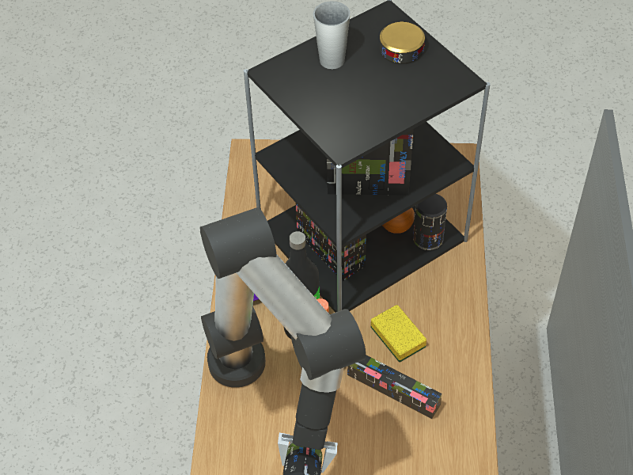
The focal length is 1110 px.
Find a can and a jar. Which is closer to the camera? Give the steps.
Can: pixel (402, 42), depth ≈ 208.4 cm
Jar: pixel (302, 461), depth ≈ 186.9 cm
Comparison: 186.9 < 208.4
Closer: jar
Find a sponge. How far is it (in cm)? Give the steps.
Position in the image: (398, 333)
Edge pixels: (382, 313), (415, 353)
Size in the image = sqrt((415 - 382)^2 + (353 - 313)^2) = 52 px
Physical size ≈ 10.9 cm
Distance = focal length * physical size / size in the image = 1110 * 10.9 / 52 = 232.7 cm
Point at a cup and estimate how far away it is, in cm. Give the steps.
Position in the image: (331, 32)
Edge pixels: (316, 35), (346, 35)
Size in the image = 346 - 316 = 30 px
Physical size ≈ 5.6 cm
Distance = focal length * physical size / size in the image = 1110 * 5.6 / 30 = 207.2 cm
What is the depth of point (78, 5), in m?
4.153
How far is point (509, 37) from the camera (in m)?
4.000
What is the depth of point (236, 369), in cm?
220.7
